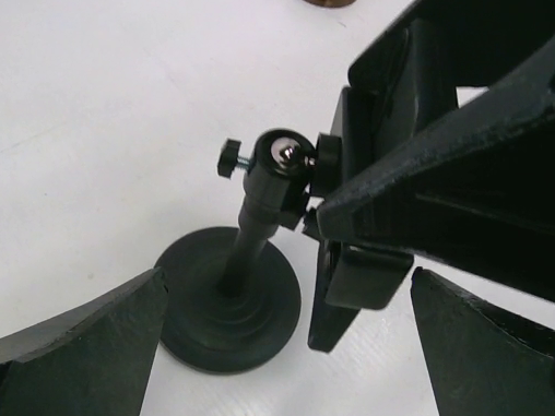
Distance of the phone near (326, 288) from the lens? Tell me briefly. -> Close to 149 millimetres.
Give the depth of point (298, 199) relative to the camera. Tell me briefly. -> Estimated at 182 millimetres.
In terms of distance to the camera, which is greater: point (461, 347) or point (19, 8)? Tell me briefly. -> Point (19, 8), I'd say.
Estimate the distance that separates point (144, 19) and the phone near (326, 288). Answer in a sentence. -> They're about 415 millimetres apart.
